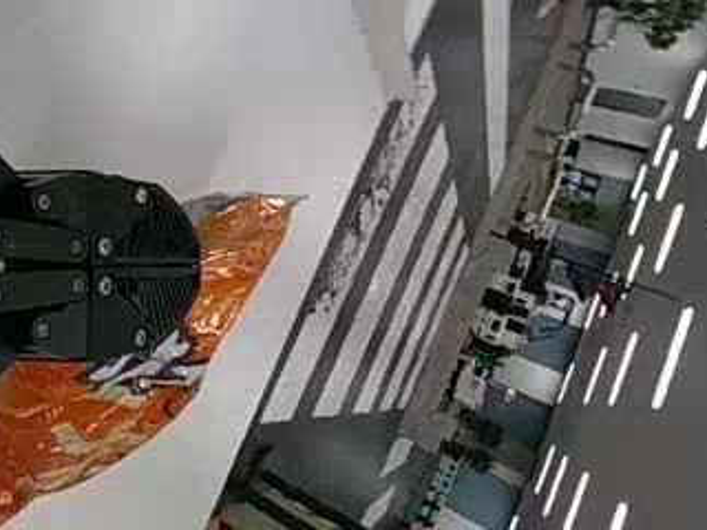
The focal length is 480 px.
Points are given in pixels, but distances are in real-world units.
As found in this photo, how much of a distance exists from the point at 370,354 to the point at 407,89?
3.344m

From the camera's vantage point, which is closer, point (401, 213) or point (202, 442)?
point (202, 442)

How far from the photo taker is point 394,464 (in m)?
7.191

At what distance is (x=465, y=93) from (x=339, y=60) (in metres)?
3.504

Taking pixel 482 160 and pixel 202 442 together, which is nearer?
pixel 202 442

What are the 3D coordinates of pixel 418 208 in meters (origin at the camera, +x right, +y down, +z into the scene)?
(0.498, -0.432, 3.684)

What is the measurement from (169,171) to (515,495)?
15.576 metres

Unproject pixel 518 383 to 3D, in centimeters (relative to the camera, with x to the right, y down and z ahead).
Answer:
(500.5, 360.2, 1462.8)

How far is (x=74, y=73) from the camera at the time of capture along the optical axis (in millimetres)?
281

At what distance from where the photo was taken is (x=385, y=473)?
21.914 feet

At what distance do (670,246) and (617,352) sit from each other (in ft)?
7.193

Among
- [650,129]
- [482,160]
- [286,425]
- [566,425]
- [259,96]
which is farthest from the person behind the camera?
[650,129]

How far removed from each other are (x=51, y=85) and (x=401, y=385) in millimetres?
5413

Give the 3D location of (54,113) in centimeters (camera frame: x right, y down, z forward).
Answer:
(-17.7, -9.0, 28.0)

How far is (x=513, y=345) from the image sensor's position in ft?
31.798

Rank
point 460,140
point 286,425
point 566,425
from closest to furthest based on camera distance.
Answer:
point 286,425, point 460,140, point 566,425

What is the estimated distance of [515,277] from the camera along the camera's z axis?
9.028 metres

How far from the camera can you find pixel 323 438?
354.9cm

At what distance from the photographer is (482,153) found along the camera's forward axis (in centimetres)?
505.9

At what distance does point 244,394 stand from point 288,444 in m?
2.551

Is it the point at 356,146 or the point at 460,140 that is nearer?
the point at 356,146

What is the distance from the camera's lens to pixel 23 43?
0.837 ft

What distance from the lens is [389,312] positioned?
3987 millimetres
